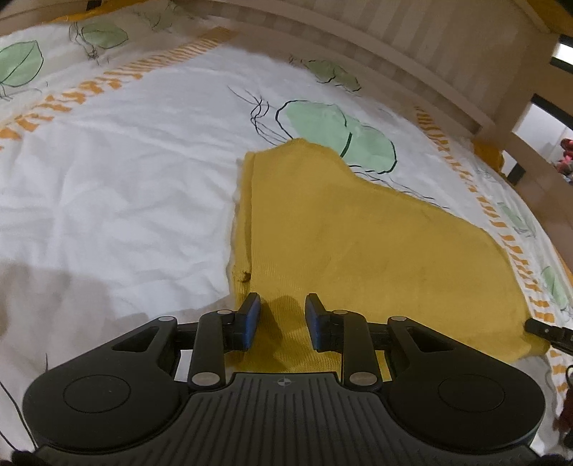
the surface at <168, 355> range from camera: 0.08 m
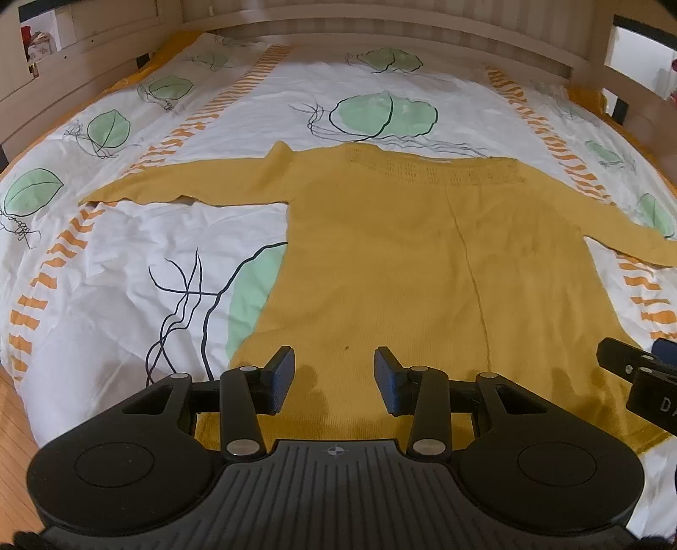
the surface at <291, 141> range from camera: 0.52 m
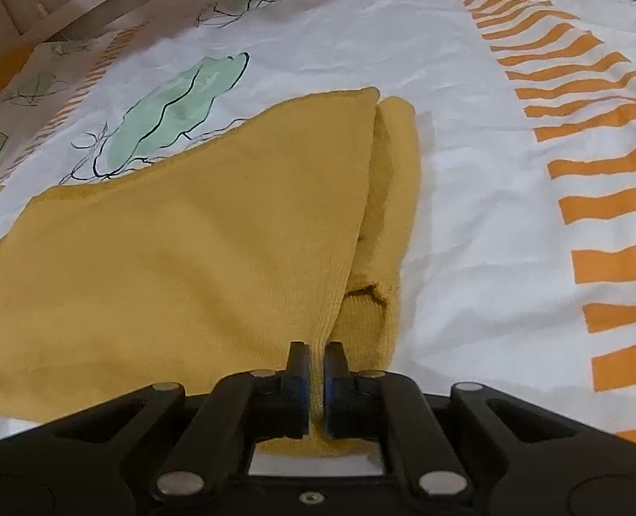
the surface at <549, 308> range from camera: 0.15 m
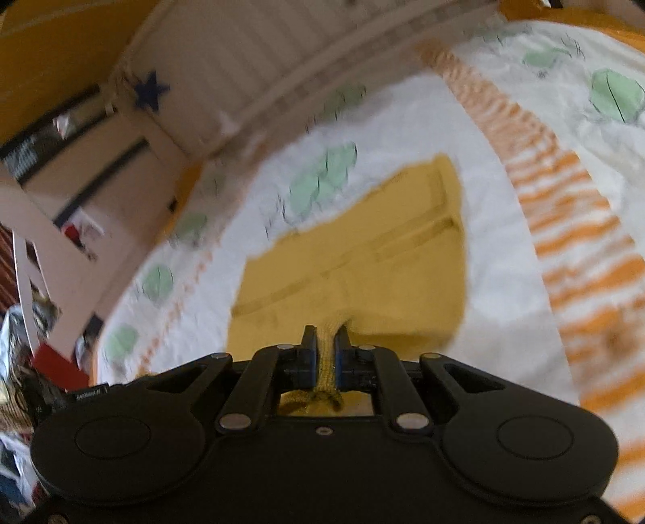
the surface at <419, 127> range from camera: 0.54 m
